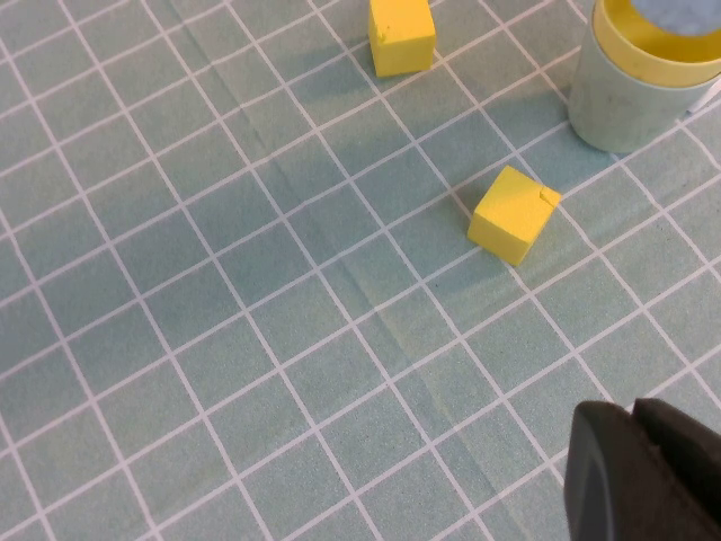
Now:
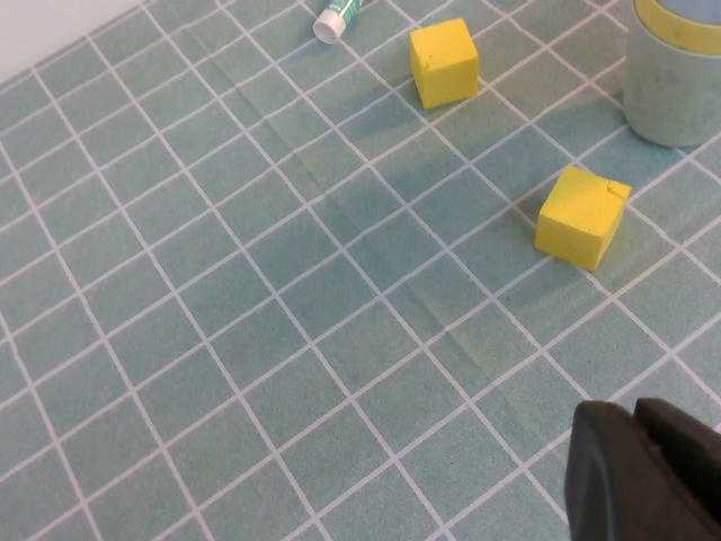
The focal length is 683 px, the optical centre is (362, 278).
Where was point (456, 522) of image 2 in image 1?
[365, 490]
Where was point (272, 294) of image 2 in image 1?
[209, 256]
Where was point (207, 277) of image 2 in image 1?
[144, 231]
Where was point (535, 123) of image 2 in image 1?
[483, 108]
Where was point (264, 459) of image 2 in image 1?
[191, 419]
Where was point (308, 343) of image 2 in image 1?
[242, 309]
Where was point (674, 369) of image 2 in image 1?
[574, 367]
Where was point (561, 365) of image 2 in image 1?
[476, 354]
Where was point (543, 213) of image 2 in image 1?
[478, 212]
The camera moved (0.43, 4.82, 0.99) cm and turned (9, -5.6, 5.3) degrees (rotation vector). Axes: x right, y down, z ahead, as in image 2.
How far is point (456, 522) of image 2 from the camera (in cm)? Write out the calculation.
In image 1: (365, 490)
Lens distortion: small
With the camera's turn undone = (365, 490) rotated by (-9, 5.6, -5.3) degrees = (461, 612)
Shift in y = 612 - 522 = 90 px
Pixels from centre = 612 - 278 = 334 px
Depth = (focal length * move down - pixels from centre * move ahead) / shift = (683 * 4.82 - 334 * 0.99) / 90 = (3292.06 - 330.66) / 90 = 2961.4 / 90 = 32.9 cm
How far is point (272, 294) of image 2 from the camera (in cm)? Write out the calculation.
In image 1: (209, 256)
Lens distortion: small
With the camera's turn undone = (209, 256) rotated by (-9, 5.6, -5.3) degrees = (280, 374)
Shift in y = 374 - 294 = 80 px
Pixels from centre = 374 - 278 = 96 px
Depth = (focal length * move down - pixels from centre * move ahead) / shift = (683 * 4.82 - 96 * 0.99) / 80 = (3292.06 - 95.04) / 80 = 3197.02 / 80 = 40.0 cm
